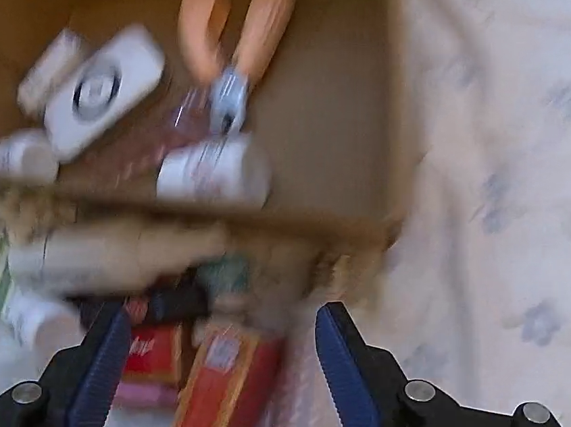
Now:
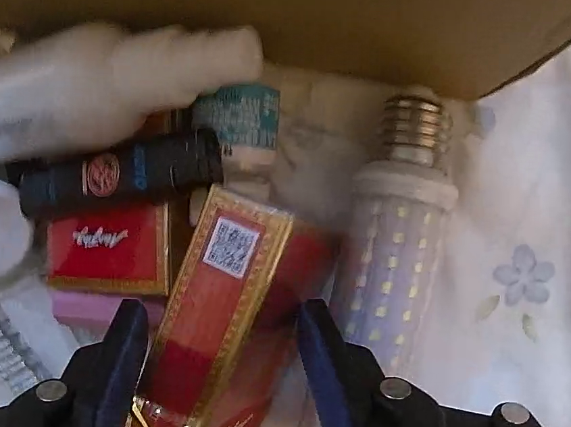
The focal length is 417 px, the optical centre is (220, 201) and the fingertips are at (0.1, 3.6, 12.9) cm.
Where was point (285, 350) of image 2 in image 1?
[258, 422]
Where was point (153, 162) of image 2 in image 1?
[167, 302]
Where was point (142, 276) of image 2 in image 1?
[162, 371]
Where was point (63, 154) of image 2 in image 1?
[110, 293]
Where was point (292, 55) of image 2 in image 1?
[255, 232]
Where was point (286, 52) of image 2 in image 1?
[251, 231]
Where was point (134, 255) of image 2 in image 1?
[156, 358]
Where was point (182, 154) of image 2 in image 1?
[186, 298]
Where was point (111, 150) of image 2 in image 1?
[141, 294]
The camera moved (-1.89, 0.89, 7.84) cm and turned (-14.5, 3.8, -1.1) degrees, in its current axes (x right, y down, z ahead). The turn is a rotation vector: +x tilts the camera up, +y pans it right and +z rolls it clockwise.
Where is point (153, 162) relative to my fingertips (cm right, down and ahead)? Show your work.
Match in image 1: (167, 302)
Lens distortion: too large to triangulate
Estimated depth ≈ 11.9 cm
Right of the camera = (x − centre x) × depth ÷ focal length = (153 − 220) × 11.9 ÷ 417 = -1.9 cm
Down from the camera = (y − centre y) × depth ÷ focal length = (162 − 201) × 11.9 ÷ 417 = -1.1 cm
From the fingertips = (right, down, depth) − fingertips = (-1.9, -1.1, 11.9) − (0.1, 3.6, 12.9) = (-2.0, -4.7, -1.0) cm
Between the fingers? no
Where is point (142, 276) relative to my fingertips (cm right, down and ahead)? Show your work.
Match in image 1: (162, 371)
Lens distortion: too large to triangulate
Estimated depth ≈ 13.0 cm
Right of the camera = (x − centre x) × depth ÷ focal length = (142 − 220) × 13.0 ÷ 417 = -2.4 cm
Down from the camera = (y − centre y) × depth ÷ focal length = (276 − 201) × 13.0 ÷ 417 = 2.3 cm
From the fingertips = (right, down, depth) − fingertips = (-2.4, 2.3, 13.0) − (0.1, 3.6, 12.9) = (-2.5, -1.3, 0.1) cm
Between the fingers? maybe
